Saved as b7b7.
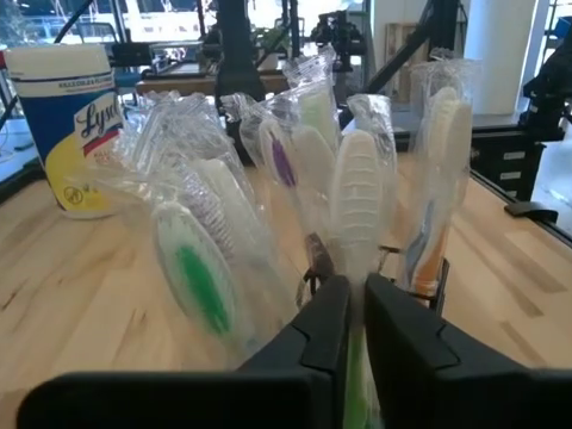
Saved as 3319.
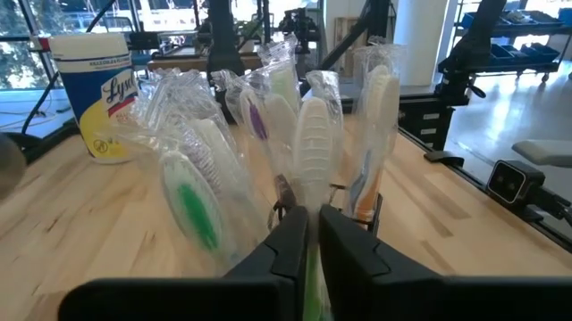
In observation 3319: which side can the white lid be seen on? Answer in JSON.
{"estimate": "left"}

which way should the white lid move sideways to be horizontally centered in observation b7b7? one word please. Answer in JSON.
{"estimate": "right"}

